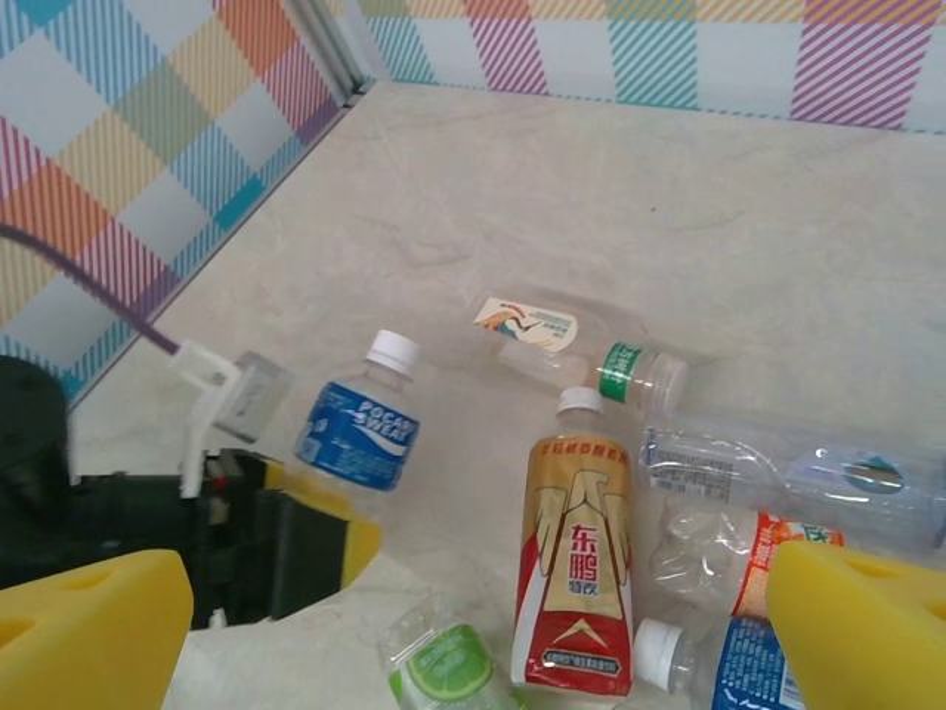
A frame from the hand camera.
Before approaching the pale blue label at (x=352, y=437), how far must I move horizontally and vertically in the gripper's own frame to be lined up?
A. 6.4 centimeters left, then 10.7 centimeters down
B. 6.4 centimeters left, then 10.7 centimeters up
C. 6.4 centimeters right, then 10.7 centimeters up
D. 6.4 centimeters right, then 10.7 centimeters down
A
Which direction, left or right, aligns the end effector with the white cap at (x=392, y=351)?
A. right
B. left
B
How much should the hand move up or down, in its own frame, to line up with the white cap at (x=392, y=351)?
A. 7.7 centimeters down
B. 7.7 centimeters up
A
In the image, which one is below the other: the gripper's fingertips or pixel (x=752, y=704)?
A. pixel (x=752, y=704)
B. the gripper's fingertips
A
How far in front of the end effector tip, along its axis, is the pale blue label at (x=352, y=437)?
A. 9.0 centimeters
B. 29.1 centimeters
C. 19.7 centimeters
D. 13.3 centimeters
C
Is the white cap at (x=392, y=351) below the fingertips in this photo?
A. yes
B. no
B
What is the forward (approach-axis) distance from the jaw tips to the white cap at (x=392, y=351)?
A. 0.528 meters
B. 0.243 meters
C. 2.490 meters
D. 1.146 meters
B
